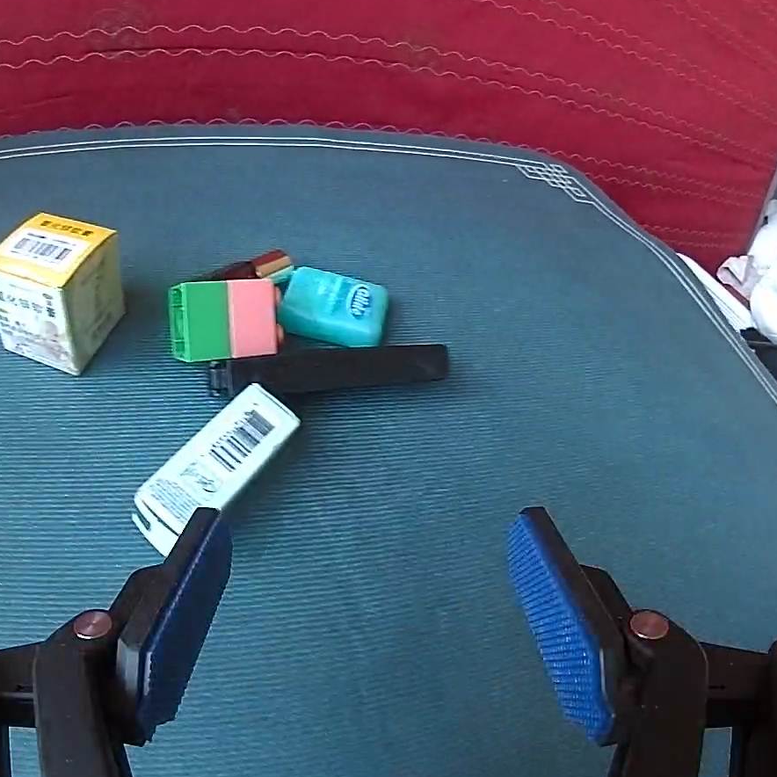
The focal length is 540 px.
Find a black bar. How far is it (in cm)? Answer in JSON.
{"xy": [331, 369], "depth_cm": 21.7}
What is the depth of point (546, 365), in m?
0.28
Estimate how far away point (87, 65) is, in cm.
40.4
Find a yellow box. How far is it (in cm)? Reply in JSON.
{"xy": [54, 293], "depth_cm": 17.9}
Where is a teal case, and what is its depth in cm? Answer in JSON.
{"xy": [333, 306], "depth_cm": 25.3}
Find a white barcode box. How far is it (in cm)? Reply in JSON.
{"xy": [217, 468], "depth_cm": 17.2}
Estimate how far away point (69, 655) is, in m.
0.07
